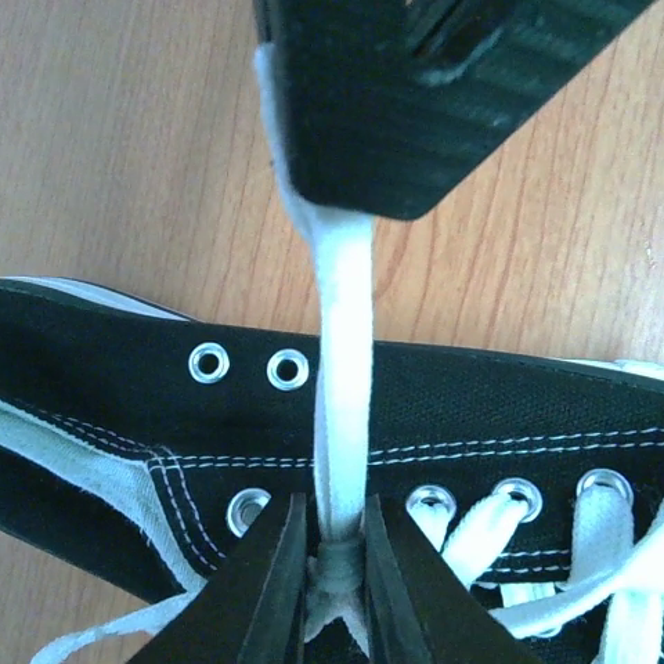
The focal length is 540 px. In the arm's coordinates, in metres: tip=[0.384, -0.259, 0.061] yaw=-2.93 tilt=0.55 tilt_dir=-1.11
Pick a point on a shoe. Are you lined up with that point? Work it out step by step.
Shoe: at (78, 414)
Spot straight below the gripper: (336, 529)
Error right in the image ≈ -0.059 m
Error up in the image ≈ 0.019 m
Image right, in the arm's axes = (cos(yaw), sin(yaw)) = (cos(-2.93), sin(-2.93)) = (-0.978, -0.210)
Image up, in the arm's axes = (-sin(yaw), cos(yaw)) = (0.210, -0.978)
Move = error right * image right + error up * image up = -0.059 * (-0.978, -0.210) + 0.019 * (0.210, -0.978) = (0.062, -0.006) m
New position = tip + move = (0.384, -0.259) + (0.062, -0.006) = (0.446, -0.265) m
Distance to move = sqrt(0.062^2 + (-0.006)^2) = 0.062 m
Lined up (within 0.02 m)? 0.062 >= 0.02, so no
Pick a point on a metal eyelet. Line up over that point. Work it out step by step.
Metal eyelet: at (209, 360)
Spot straight below the gripper: (336, 529)
Error right in the image ≈ -0.030 m
Error up in the image ≈ 0.031 m
Image right, in the arm's axes = (cos(yaw), sin(yaw)) = (cos(-2.93), sin(-2.93)) = (-0.978, -0.210)
Image up, in the arm's axes = (-sin(yaw), cos(yaw)) = (0.210, -0.978)
Move = error right * image right + error up * image up = -0.030 * (-0.978, -0.210) + 0.031 * (0.210, -0.978) = (0.036, -0.024) m
New position = tip + move = (0.384, -0.259) + (0.036, -0.024) = (0.420, -0.283) m
Distance to move = sqrt(0.036^2 + (-0.024)^2) = 0.043 m
Already lined up (within 0.02 m)? 0.043 >= 0.02, so no
